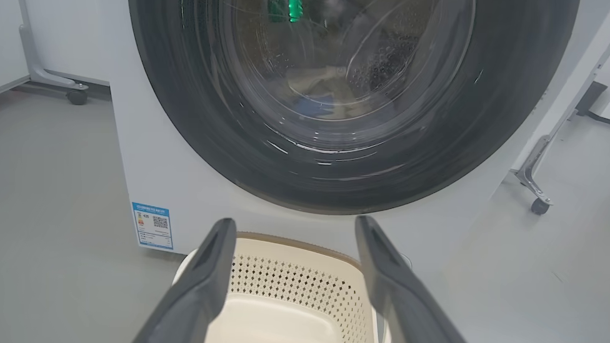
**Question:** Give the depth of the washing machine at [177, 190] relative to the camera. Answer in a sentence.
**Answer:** The washing machine at [177, 190] has a depth from the camera of 0.461 meters.

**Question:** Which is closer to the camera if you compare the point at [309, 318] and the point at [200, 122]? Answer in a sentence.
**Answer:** In the comparison between the point at [309, 318] and the point at [200, 122], the closer to the camera is the point at [200, 122].

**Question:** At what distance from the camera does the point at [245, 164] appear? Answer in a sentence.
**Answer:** Measured from the camera, the point at [245, 164] is 0.401 meters away.

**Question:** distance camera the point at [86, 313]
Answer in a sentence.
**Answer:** Looking through the camera, the point at [86, 313] is about 0.452 meters away.

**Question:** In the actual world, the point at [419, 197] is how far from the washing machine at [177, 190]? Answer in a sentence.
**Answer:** The distance from the point at [419, 197] to the washing machine at [177, 190] is 0.356 meters.

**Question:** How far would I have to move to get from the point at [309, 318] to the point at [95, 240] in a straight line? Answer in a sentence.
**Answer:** The segment joining the point at [309, 318] and the point at [95, 240] has a length of 0.445 meters.

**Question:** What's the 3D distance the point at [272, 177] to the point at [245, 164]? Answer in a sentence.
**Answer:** The real-world distance between the point at [272, 177] and the point at [245, 164] is approximately 0.040 meters.

